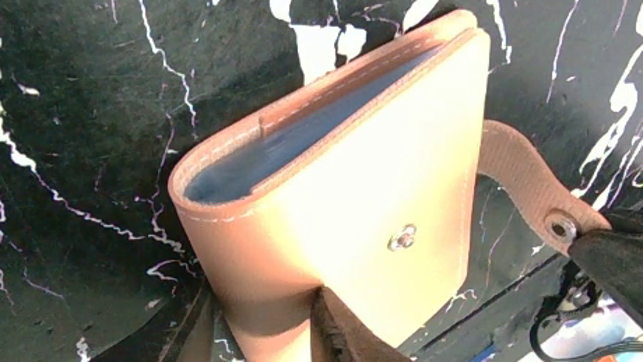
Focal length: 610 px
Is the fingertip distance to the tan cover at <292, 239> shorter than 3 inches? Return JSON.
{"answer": true}
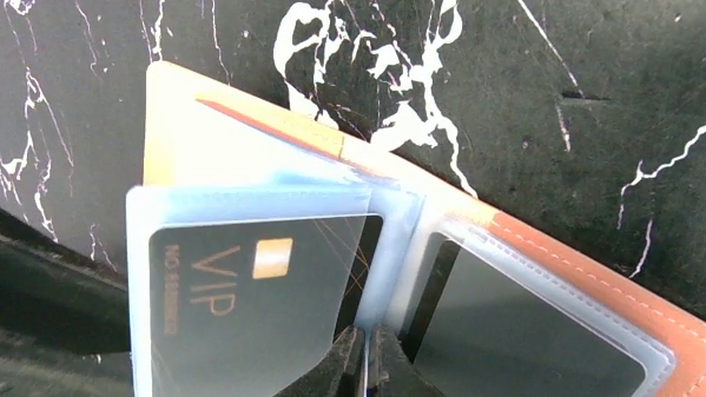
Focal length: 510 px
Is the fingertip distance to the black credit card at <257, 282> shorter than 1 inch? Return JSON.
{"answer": false}
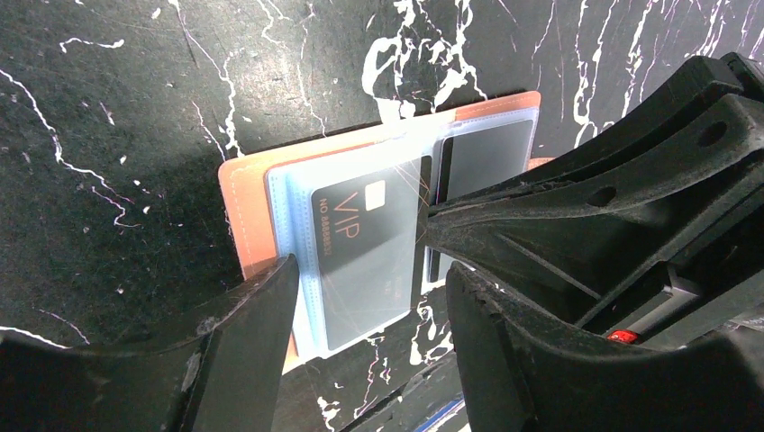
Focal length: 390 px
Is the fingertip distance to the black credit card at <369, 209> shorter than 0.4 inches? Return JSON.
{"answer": false}
